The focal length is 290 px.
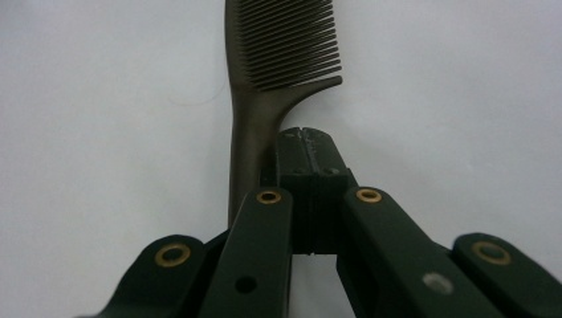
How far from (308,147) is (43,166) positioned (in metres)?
0.141

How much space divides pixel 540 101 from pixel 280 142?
0.093 metres

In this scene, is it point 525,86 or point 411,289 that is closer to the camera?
point 411,289

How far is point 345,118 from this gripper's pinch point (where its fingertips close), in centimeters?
2.9

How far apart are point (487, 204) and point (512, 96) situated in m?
0.041

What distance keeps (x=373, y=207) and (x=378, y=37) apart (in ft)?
0.271

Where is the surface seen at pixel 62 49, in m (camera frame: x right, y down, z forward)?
(-0.124, -0.062, 0.162)

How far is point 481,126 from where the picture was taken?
4.07 inches

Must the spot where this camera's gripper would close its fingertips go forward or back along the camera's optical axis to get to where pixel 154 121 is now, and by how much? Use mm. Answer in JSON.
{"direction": "forward", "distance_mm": 24}

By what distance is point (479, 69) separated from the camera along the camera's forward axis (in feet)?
0.355

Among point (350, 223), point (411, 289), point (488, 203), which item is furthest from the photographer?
point (488, 203)

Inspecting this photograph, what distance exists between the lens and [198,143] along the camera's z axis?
5.03 inches

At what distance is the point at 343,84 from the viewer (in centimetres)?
11.9

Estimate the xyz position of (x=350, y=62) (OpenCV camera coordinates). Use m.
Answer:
(0.029, -0.040, 0.120)

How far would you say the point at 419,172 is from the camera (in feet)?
0.344

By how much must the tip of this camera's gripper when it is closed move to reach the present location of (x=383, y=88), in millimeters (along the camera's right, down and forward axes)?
(32, -35, 3)

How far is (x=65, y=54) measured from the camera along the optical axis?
16.1 cm

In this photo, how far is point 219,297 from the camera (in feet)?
0.151

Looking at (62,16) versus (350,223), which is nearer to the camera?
(350,223)

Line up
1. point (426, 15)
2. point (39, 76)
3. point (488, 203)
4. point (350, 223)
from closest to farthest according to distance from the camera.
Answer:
point (350, 223) < point (488, 203) < point (426, 15) < point (39, 76)

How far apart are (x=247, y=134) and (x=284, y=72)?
28 millimetres

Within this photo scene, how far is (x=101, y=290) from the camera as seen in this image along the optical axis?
12.3cm

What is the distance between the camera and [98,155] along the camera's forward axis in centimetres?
13.9

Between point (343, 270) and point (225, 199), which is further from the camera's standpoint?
point (225, 199)

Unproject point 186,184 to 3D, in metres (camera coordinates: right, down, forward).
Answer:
(-0.041, 0.011, 0.125)

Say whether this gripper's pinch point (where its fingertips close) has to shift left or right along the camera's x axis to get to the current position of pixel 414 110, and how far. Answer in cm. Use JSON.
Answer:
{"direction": "right", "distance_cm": 4.2}

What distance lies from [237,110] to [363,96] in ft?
0.166
